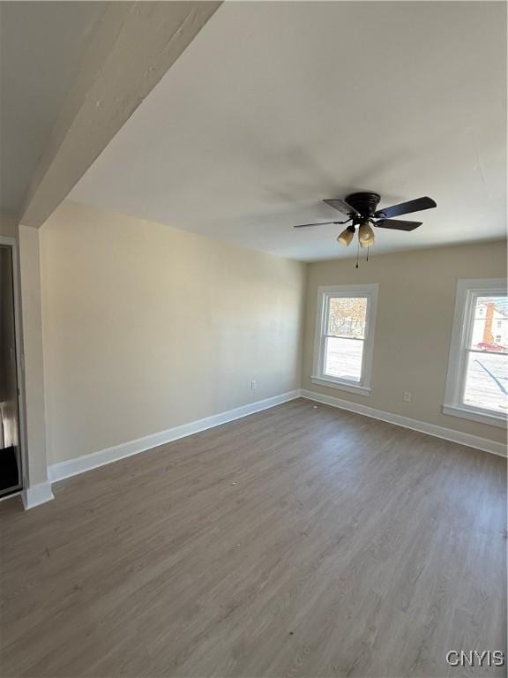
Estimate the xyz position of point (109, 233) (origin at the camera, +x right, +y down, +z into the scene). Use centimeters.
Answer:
(-136, -100, 268)

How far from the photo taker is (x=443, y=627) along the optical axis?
1478mm

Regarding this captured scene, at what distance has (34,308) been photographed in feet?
7.20

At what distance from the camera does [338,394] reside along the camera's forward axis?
4.84m

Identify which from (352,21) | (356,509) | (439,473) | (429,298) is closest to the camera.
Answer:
(352,21)

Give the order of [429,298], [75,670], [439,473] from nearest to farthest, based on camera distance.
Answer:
[75,670] < [439,473] < [429,298]

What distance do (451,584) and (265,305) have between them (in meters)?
3.52

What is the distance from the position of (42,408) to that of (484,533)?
357cm

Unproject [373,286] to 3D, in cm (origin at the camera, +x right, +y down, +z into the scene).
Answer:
(182, -80, 432)

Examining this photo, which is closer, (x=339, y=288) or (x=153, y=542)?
(x=153, y=542)

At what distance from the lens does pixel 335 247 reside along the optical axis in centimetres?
386

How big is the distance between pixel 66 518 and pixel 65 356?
1.28m

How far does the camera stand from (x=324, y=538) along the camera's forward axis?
203 centimetres

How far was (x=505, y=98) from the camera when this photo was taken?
1.20 m

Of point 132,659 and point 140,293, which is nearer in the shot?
point 132,659

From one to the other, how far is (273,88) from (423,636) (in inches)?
105

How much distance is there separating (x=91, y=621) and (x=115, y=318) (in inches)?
86.3

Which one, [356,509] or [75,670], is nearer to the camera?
[75,670]

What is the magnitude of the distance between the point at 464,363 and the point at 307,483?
2.58 m

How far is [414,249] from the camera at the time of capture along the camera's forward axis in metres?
3.86

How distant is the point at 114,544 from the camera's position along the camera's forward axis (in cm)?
191

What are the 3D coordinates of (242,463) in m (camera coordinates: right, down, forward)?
(-0.12, 1.29, 2.96)

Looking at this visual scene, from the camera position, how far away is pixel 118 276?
277cm
